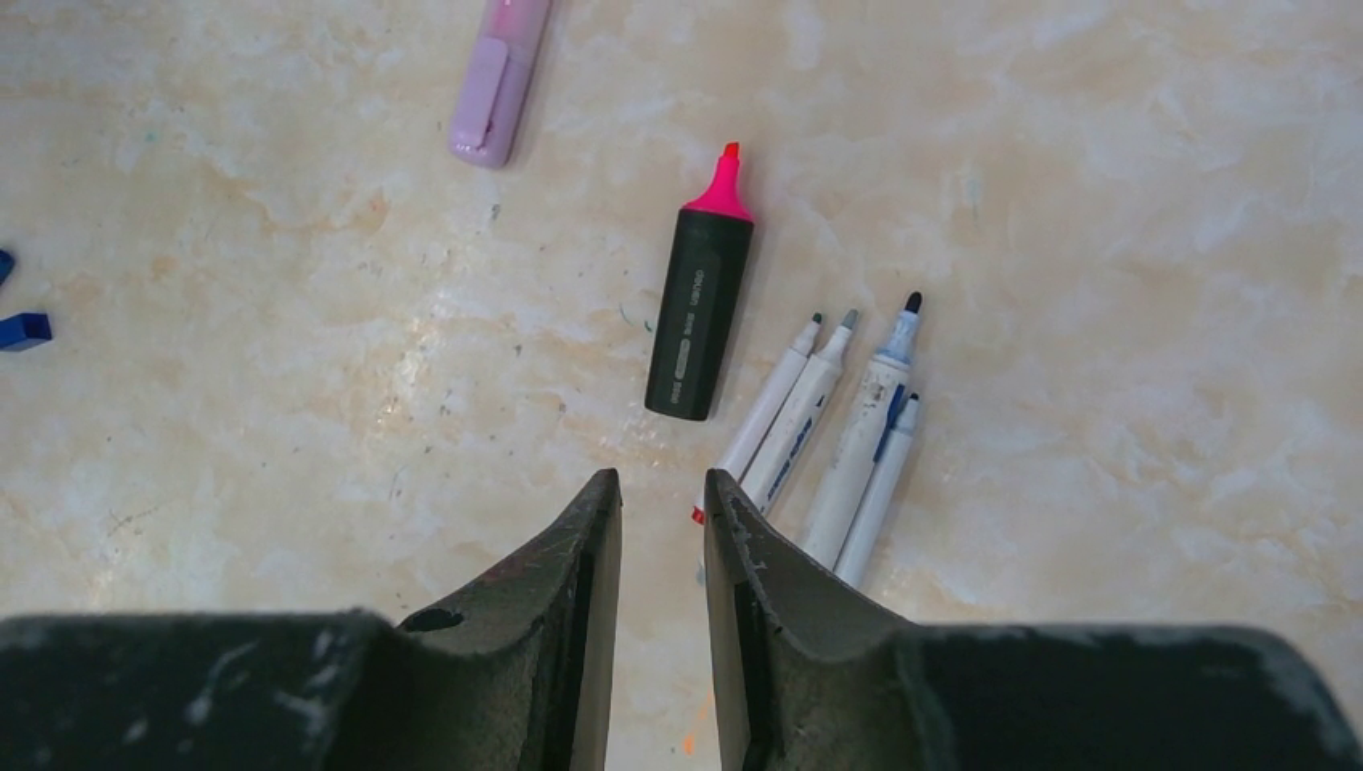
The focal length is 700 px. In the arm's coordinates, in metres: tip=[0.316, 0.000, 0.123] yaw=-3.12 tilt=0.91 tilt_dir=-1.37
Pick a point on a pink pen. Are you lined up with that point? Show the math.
Pink pen: pixel (489, 105)
Spot straight below the gripper: (732, 454)
Gap right in the image ≈ -0.090 m
Gap up in the image ≈ 0.130 m
Image right, in the arm's axes = (cos(yaw), sin(yaw)) = (cos(-3.12), sin(-3.12)) = (-1.000, -0.022)
Image up, in the arm's axes = (-sin(yaw), cos(yaw)) = (0.022, -1.000)
Move = gap right × image right + gap up × image up = -0.090 × (-1.000, -0.022) + 0.130 × (0.022, -1.000) = (0.093, -0.128) m
Goal = tip + move = (0.316, 0.000) + (0.093, -0.128) = (0.409, -0.128) m
Length of the move = √(0.093² + (-0.128)²) = 0.158 m
Lined up (within 0.02 m)? 0.158 ≥ 0.02, so no
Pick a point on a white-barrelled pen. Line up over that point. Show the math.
White-barrelled pen: pixel (873, 509)
Spot straight below the gripper: (732, 454)
Gap right in the image ≈ 0.051 m
Gap up in the image ≈ -0.017 m
Image right, in the arm's axes = (cos(yaw), sin(yaw)) = (cos(-3.12), sin(-3.12)) = (-1.000, -0.022)
Image up, in the arm's axes = (-sin(yaw), cos(yaw)) = (0.022, -1.000)
Move = gap right × image right + gap up × image up = 0.051 × (-1.000, -0.022) + (-0.017) × (0.022, -1.000) = (-0.051, 0.016) m
Goal = tip + move = (0.316, 0.000) + (-0.051, 0.016) = (0.265, 0.016) m
Length of the move = √((-0.051)² + 0.016²) = 0.053 m
Lined up already (within 0.02 m)? 0.053 ≥ 0.02, so no
